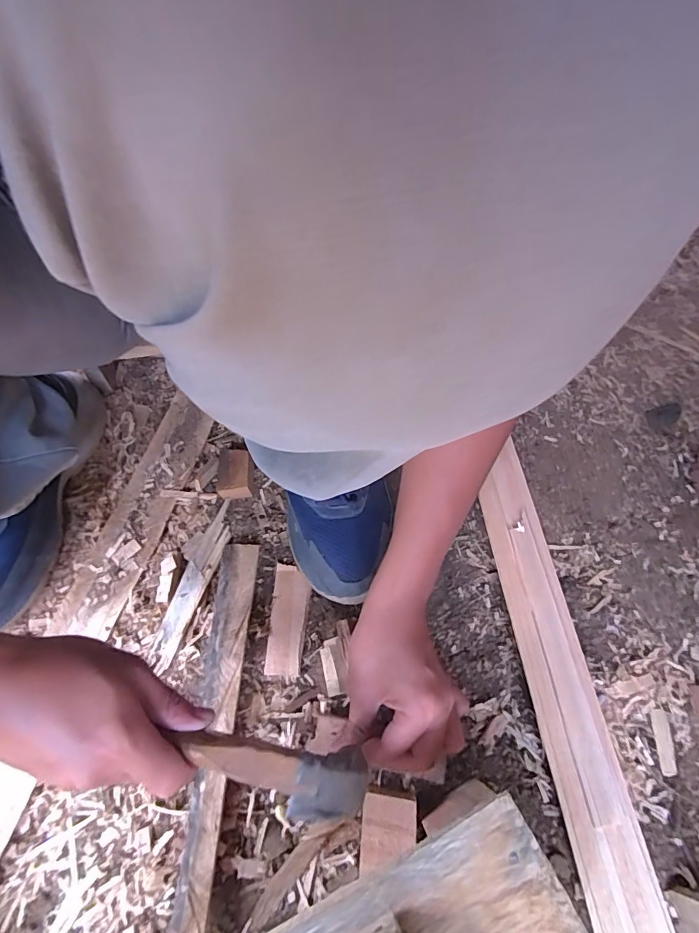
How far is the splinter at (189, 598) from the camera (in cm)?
44.2
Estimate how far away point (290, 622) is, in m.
0.423
